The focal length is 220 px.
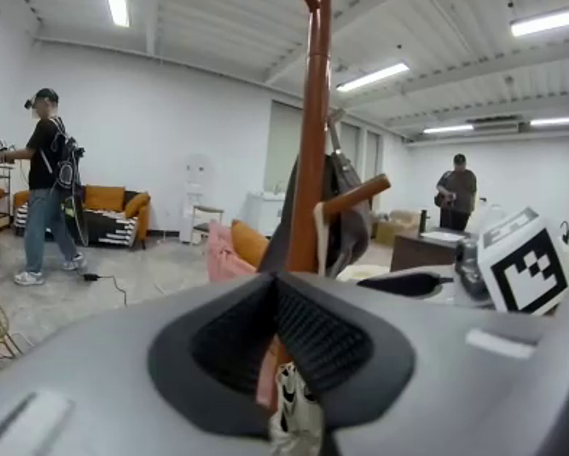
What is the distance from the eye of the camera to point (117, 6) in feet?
3.174

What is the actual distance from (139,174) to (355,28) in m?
3.394

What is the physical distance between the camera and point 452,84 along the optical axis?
254.6cm

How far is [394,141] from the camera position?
15.712 feet

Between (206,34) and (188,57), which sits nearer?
(206,34)

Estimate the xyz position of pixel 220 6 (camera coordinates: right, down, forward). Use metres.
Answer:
(-0.654, -2.282, 1.464)

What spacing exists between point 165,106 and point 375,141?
445.0 centimetres

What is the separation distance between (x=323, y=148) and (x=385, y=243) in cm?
432.9

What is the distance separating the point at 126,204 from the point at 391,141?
554.8 centimetres

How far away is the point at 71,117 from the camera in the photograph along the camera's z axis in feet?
6.371

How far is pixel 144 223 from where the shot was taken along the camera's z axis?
8.336ft

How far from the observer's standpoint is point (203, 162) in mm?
2941

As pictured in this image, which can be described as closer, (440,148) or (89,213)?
(89,213)

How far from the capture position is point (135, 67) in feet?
7.115

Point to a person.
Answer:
(44, 184)

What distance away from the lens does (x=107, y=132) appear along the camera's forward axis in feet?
7.446

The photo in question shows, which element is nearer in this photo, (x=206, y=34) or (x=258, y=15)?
(x=258, y=15)

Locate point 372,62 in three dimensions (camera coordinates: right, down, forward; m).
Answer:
(1.327, -2.246, 2.409)
